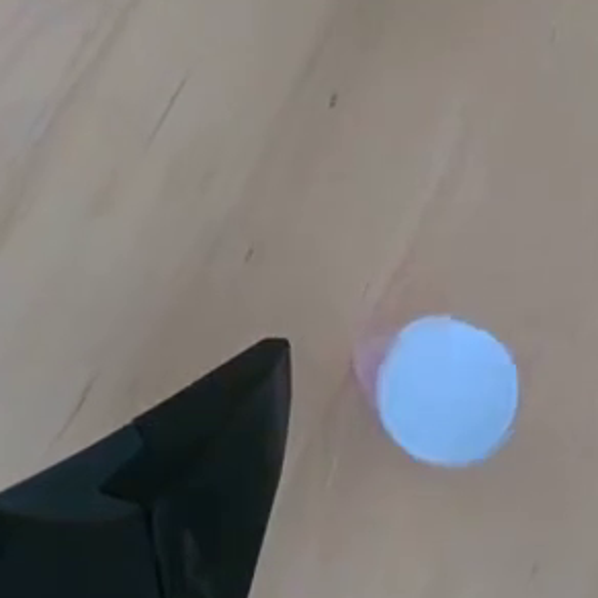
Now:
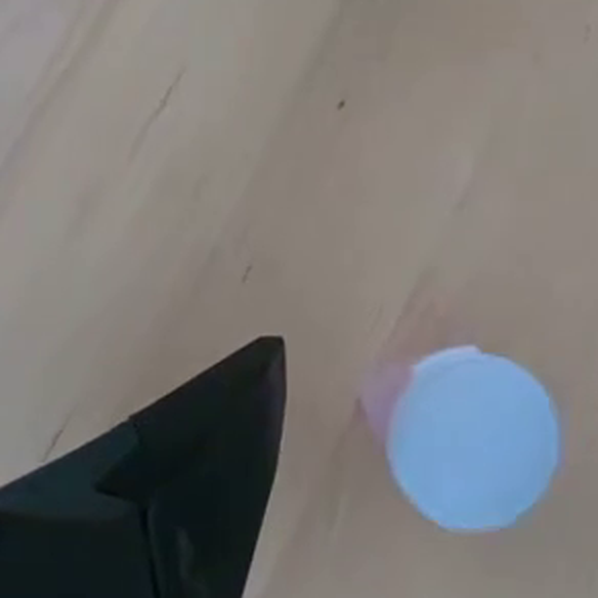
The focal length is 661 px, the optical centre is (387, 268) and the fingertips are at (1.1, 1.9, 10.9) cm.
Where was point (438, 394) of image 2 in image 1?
[419, 359]
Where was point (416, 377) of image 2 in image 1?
[400, 343]
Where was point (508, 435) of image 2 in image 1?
[475, 388]
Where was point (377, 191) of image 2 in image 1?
[364, 180]
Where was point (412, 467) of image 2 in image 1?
[398, 417]
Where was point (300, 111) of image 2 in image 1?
[295, 108]
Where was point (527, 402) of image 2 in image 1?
[493, 365]
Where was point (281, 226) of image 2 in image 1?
[278, 215]
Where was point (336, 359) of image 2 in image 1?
[329, 331]
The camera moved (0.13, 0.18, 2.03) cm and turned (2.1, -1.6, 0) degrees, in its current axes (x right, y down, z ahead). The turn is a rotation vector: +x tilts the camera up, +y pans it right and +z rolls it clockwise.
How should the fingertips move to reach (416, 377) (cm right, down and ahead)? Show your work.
In image 1: (400, 343)
Lens distortion: small
Corrected for the turn = (400, 343) rotated by (-2.1, 1.6, 0) degrees = (419, 368)
Shift in y = 368 − 377 = -9 px, too small to triangulate
Depth ≈ 10.1 cm
Right of the camera = (x − centre x) × depth / focal length = (416 − 387) × 10.1 / 661 = 0.4 cm
Down from the camera = (y − centre y) × depth / focal length = (377 − 268) × 10.1 / 661 = 1.7 cm
From the fingertips = (right, down, depth) − fingertips = (0.4, 1.7, 10.1) − (1.1, 1.9, 10.9) = (-0.7, -0.2, -0.8) cm
Between the fingers? yes
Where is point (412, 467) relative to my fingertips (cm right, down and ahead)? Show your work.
In image 1: (398, 417)
Lens distortion: small
Corrected for the turn = (398, 417) rotated by (-2.1, 1.6, 0) degrees = (417, 443)
Shift in y = 443 − 467 = -24 px
Pixels from centre = 443 − 268 = 175 px
Depth = (focal length × move down − pixels from centre × move ahead) / shift = (661 × 0.18 − 175 × 2.03) / (-24) = (118.98 − 355.25) / (-24) = -236.27 / (-24) = 9.8 cm
Right of the camera = (x − centre x) × depth / focal length = (412 − 387) × 9.8 / 661 = 0.4 cm
Down from the camera = (y − centre y) × depth / focal length = (467 − 268) × 9.8 / 661 = 3.0 cm
From the fingertips = (right, down, depth) − fingertips = (0.4, 3.0, 9.8) − (1.1, 1.9, 10.9) = (-0.7, 1.1, -1.1) cm
Between the fingers? yes
